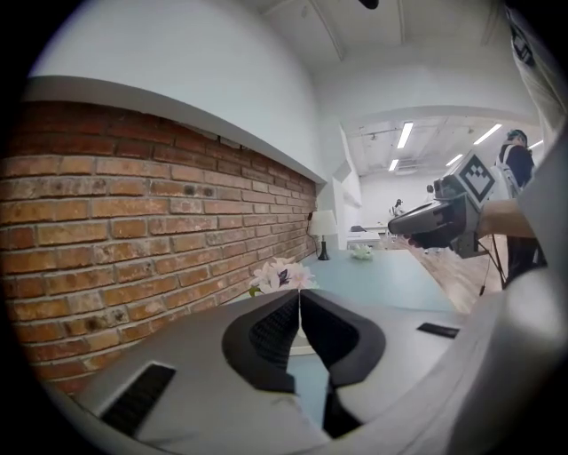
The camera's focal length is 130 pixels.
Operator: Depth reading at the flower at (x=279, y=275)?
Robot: 11.0 in
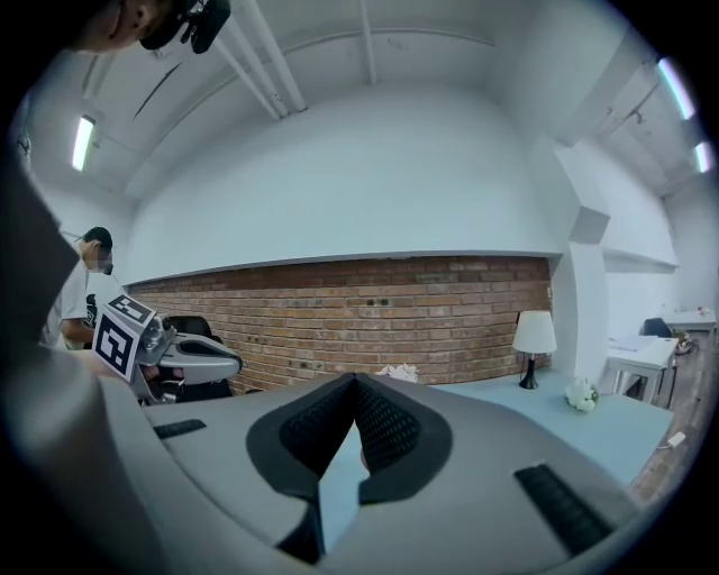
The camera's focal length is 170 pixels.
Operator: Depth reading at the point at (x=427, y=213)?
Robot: 28.3 in
